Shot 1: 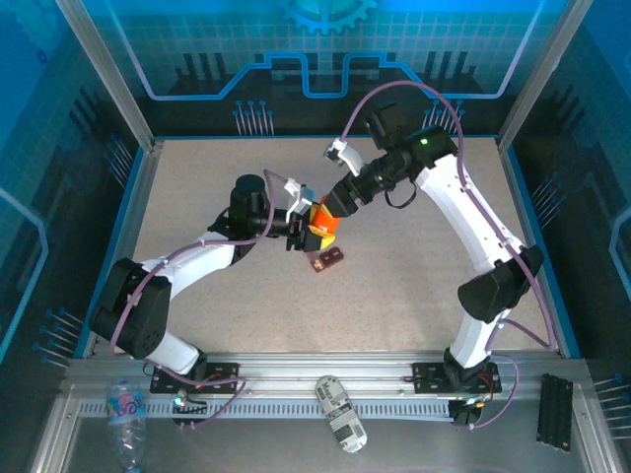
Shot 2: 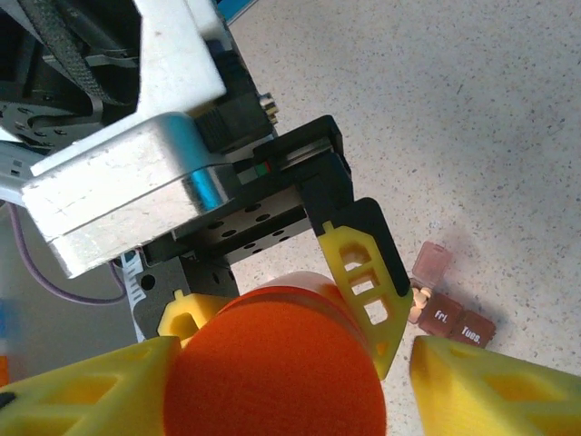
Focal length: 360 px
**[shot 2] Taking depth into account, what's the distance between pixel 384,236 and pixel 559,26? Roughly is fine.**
39 cm

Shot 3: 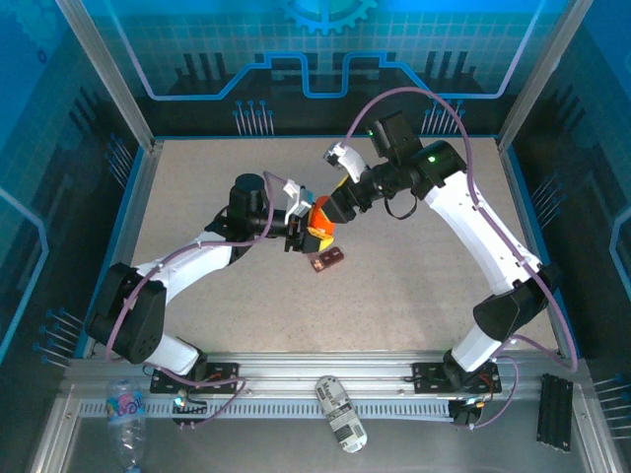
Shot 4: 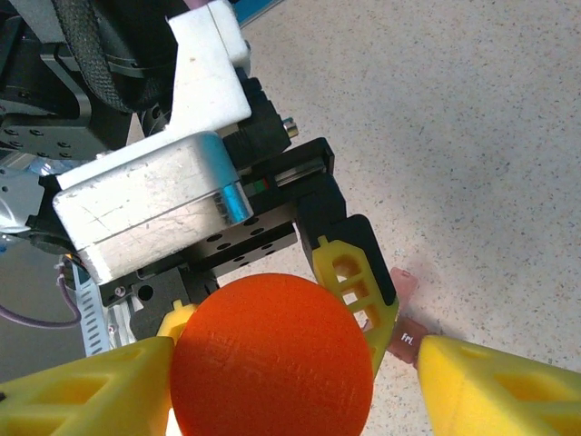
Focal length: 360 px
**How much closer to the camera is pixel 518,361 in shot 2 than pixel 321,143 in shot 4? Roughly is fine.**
8 cm

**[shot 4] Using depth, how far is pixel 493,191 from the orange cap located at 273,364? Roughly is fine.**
38 cm

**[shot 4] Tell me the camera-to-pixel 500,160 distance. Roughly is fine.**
39 cm

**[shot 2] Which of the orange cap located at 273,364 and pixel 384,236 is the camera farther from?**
Pixel 384,236

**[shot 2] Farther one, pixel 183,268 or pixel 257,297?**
Pixel 183,268

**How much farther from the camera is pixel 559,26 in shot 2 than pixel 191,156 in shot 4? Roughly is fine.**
28 cm

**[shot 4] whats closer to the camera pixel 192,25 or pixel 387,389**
Pixel 192,25

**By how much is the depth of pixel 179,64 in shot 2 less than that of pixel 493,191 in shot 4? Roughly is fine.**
30 cm

